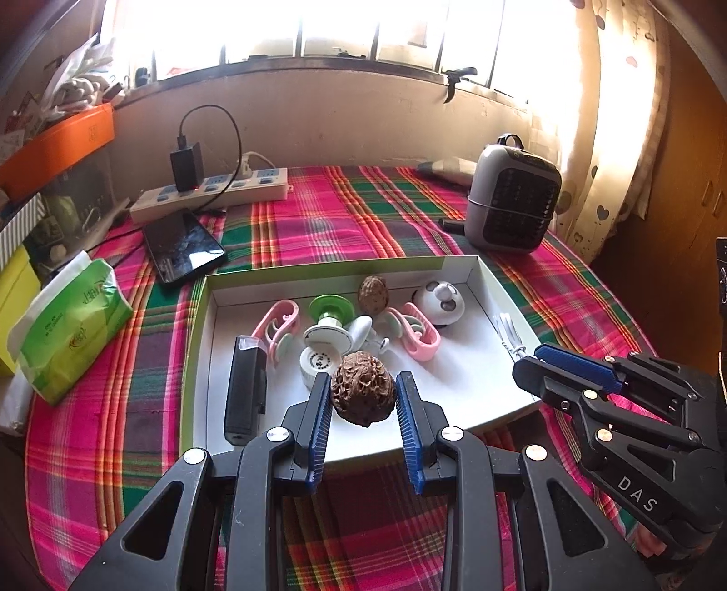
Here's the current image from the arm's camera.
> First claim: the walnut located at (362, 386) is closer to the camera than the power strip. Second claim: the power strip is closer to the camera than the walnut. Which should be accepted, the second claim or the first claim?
The first claim
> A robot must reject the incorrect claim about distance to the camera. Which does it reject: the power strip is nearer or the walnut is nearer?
The power strip is nearer
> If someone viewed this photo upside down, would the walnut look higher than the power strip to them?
Yes
